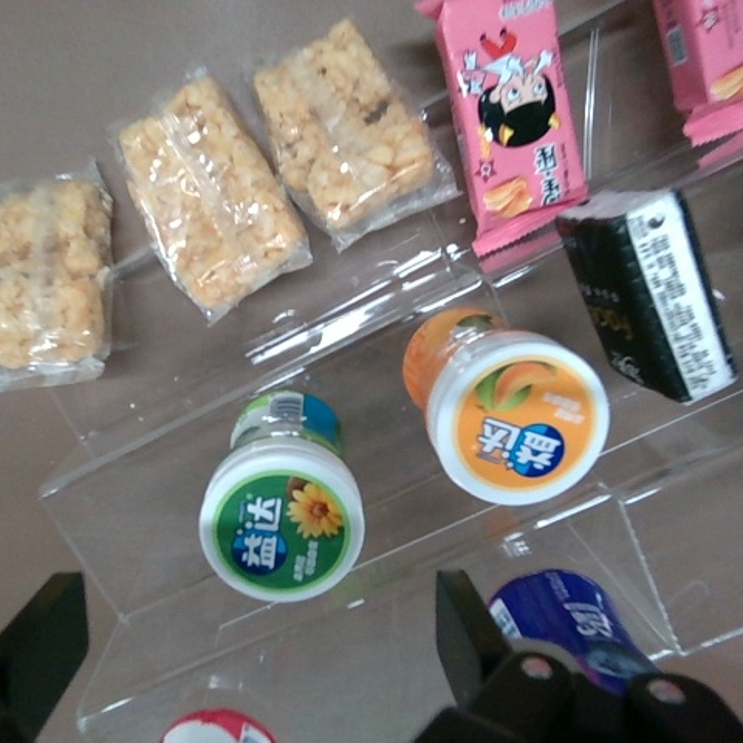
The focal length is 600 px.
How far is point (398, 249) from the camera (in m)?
0.332
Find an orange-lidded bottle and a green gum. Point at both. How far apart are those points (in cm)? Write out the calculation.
Orange-lidded bottle: pixel (517, 423), depth ≈ 18.5 cm
Green gum: pixel (282, 519), depth ≈ 19.4 cm
Gap in the image plane ≈ 8.0 cm
Depth gap = 19.4 - 18.5 = 0.9 cm
Distance = √(gap in the image plane² + depth gap²) = √(8.0² + 0.9²) = 8.1 cm
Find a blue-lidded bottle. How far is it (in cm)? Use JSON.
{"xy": [568, 618], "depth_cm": 19.3}
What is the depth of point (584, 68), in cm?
31.4
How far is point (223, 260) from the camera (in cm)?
29.6
